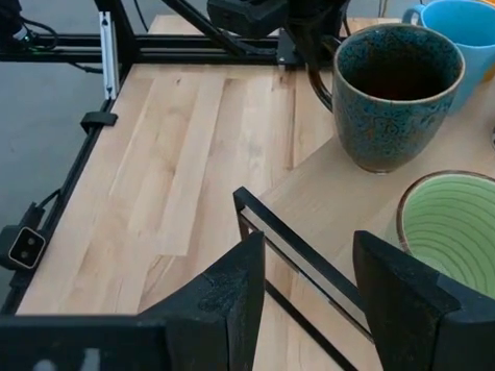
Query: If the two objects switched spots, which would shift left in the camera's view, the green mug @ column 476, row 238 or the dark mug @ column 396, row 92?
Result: the green mug
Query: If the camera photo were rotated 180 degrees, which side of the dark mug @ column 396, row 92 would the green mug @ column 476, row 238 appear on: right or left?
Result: left
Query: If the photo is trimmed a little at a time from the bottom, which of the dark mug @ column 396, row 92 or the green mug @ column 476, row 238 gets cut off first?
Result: the green mug
